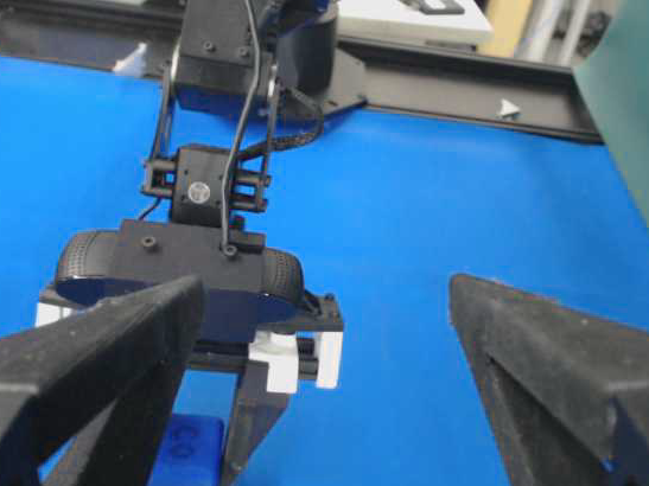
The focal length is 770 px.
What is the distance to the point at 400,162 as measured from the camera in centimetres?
72.3

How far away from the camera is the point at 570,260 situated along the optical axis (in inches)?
25.61

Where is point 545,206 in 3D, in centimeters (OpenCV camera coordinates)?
(20.3, -3.3, 70.7)

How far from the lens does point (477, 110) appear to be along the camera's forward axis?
83.1 centimetres

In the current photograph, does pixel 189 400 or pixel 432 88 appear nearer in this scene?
pixel 189 400

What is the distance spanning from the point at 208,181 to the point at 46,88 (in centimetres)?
46.5

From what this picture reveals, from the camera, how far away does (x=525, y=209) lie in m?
0.698

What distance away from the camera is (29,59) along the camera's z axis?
2.485 feet

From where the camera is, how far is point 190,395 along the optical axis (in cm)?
47.5

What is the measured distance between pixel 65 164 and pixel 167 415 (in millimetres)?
540

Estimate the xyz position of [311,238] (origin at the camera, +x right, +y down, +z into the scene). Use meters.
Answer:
(-0.010, -0.003, 0.620)

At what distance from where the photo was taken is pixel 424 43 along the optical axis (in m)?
1.177

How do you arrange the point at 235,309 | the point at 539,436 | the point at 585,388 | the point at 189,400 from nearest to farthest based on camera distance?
the point at 585,388 < the point at 539,436 < the point at 235,309 < the point at 189,400

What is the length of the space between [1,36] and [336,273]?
451 millimetres

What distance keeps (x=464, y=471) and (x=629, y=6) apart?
1.979ft

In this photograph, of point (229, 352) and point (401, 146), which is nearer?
point (229, 352)

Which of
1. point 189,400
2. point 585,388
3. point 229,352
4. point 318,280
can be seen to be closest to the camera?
point 585,388

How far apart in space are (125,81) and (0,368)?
70.3 centimetres

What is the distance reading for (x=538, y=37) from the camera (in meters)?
2.462

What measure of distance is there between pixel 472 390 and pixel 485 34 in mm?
769

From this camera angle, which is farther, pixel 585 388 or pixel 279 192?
pixel 279 192

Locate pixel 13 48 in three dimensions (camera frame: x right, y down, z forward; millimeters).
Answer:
(-309, -194, 774)

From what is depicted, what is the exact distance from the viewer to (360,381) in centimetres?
51.1
